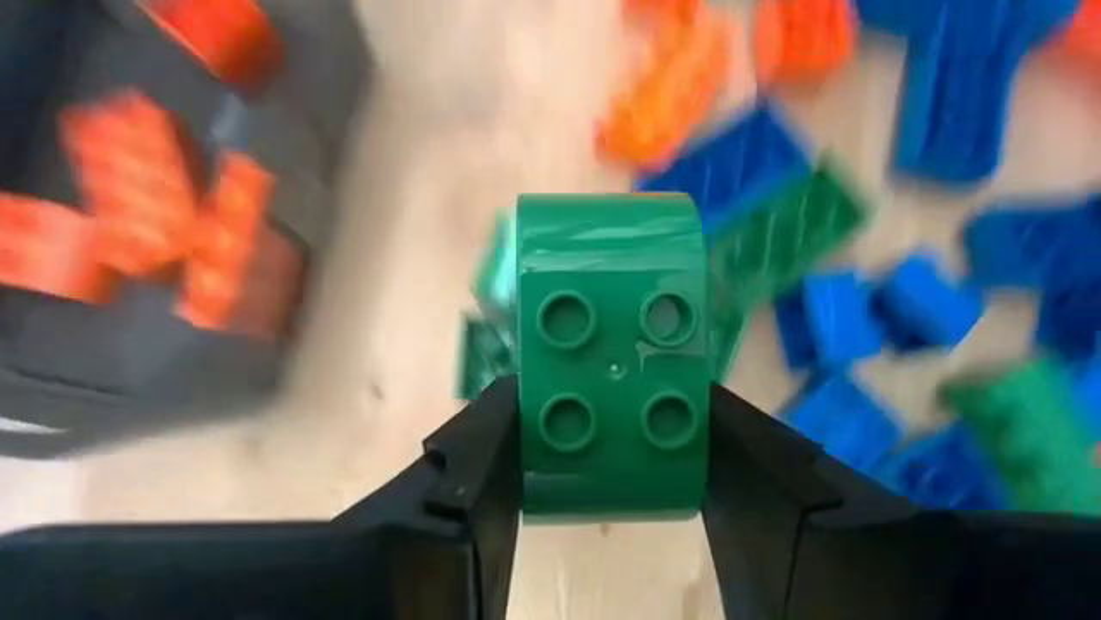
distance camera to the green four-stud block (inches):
3
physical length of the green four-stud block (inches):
2
